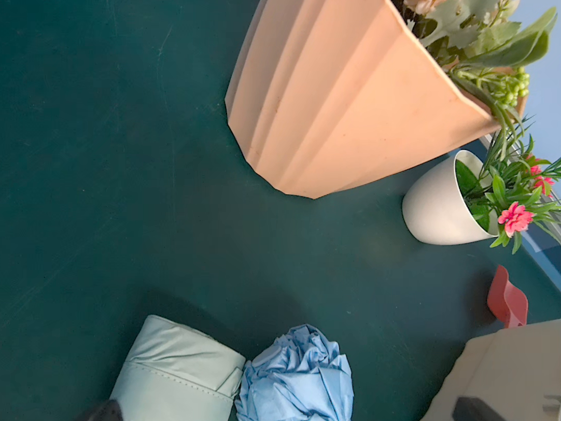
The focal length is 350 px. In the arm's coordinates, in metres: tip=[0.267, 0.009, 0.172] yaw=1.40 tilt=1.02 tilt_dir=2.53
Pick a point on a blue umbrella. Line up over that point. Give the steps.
Blue umbrella: pixel (297, 393)
Going straight down, the gripper lands at: (152, 383)
Gap right in the picture ≈ 0.080 m
Gap up in the picture ≈ -0.006 m
Picture right, in the arm's axes = (cos(yaw), sin(yaw)) = (cos(1.40), sin(1.40)) = (0.170, 0.985)
Picture up, in the arm's axes = (-sin(yaw), cos(yaw)) = (-0.985, 0.170)
Move = gap right × picture right + gap up × picture up = 0.080 × (0.170, 0.985) + (-0.006) × (-0.985, 0.170) = (0.020, 0.078) m
Target = tip + move = (0.267, 0.009) + (0.020, 0.078) = (0.287, 0.087) m
Length of the move = √(0.020² + 0.078²) = 0.081 m
Lined up to begin with (within 0.02 m)? 0.081 ≥ 0.02, so no
